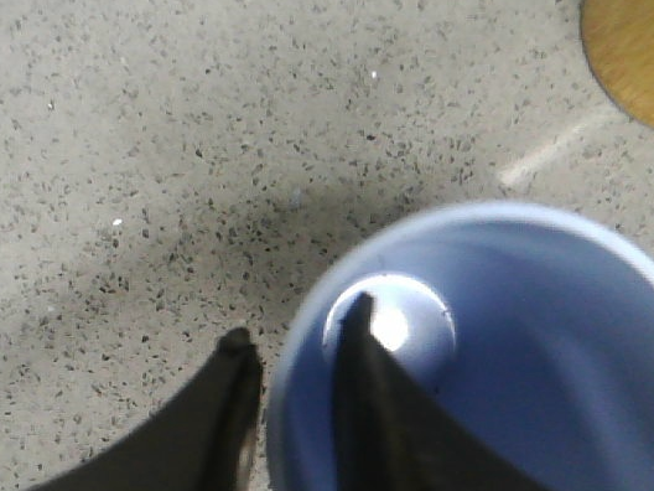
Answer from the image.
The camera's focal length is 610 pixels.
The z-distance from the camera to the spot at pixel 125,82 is 21.2 centimeters.
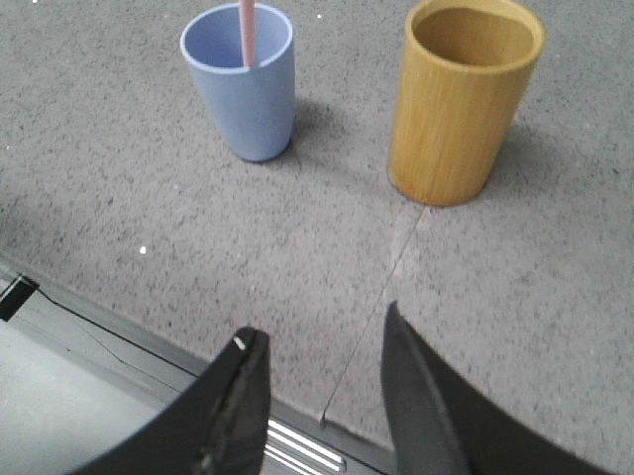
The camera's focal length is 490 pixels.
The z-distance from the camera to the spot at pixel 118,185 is 40.7 centimeters.
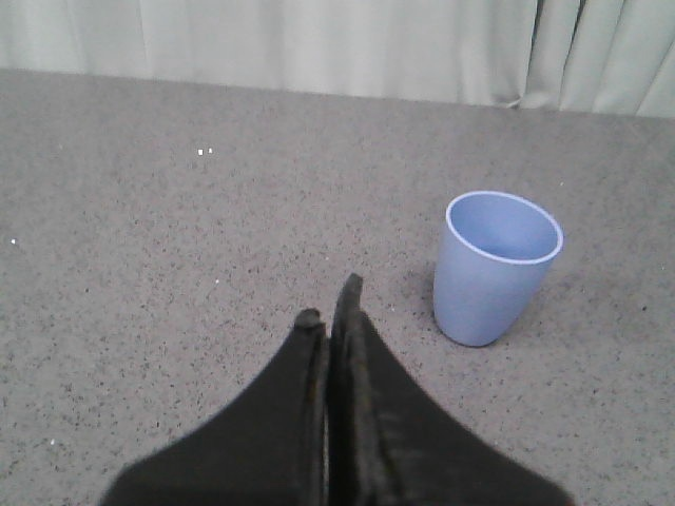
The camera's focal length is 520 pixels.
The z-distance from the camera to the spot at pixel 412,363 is 39.0 centimeters.
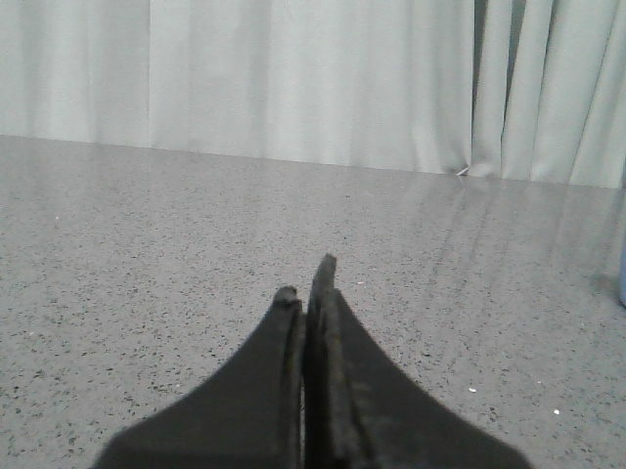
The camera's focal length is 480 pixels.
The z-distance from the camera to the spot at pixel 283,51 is 73.7 centimeters.
